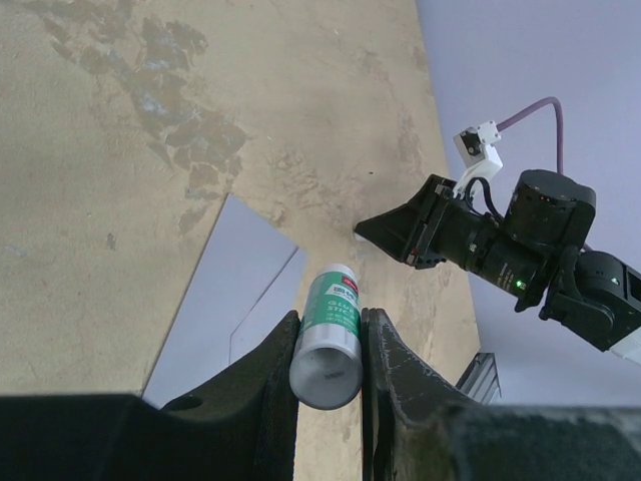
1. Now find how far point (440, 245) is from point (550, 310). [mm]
122 mm
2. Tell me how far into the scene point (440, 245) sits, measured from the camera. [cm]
43.6 cm
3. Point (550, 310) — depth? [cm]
37.0 cm
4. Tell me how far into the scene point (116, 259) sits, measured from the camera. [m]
0.302 m
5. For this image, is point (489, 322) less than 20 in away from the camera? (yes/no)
No
